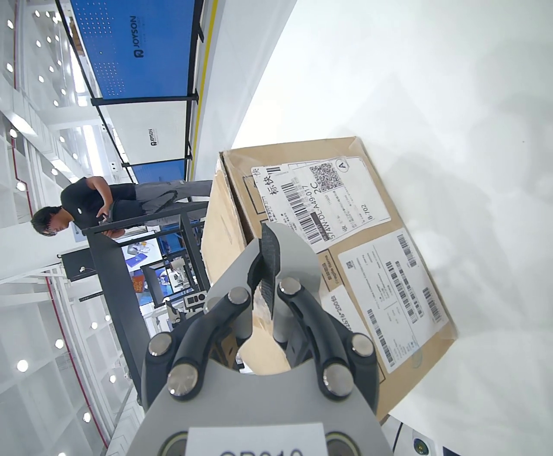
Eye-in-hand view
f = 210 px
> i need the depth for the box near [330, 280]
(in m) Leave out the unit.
0.17
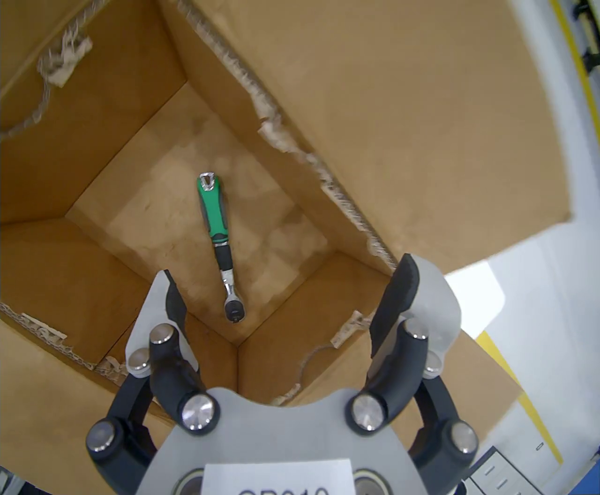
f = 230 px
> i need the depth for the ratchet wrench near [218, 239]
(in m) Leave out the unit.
0.29
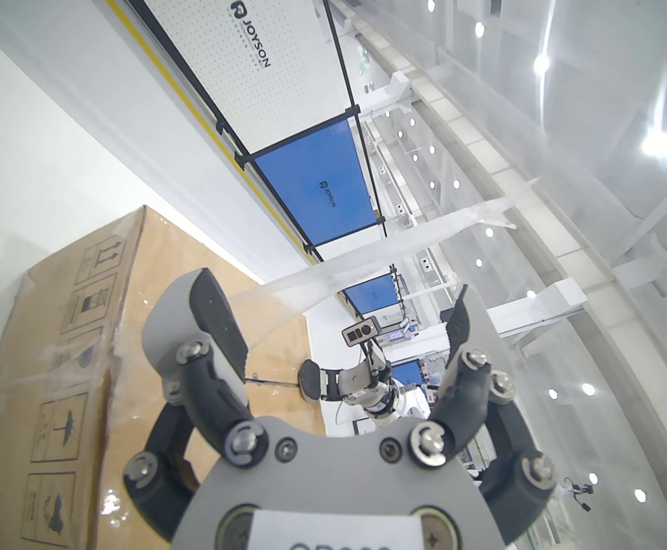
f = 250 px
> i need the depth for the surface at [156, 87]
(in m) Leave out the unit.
1.42
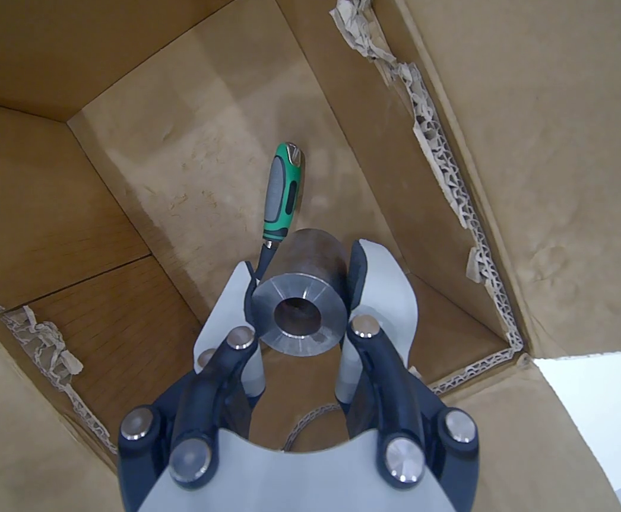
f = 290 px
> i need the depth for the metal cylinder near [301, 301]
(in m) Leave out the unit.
0.11
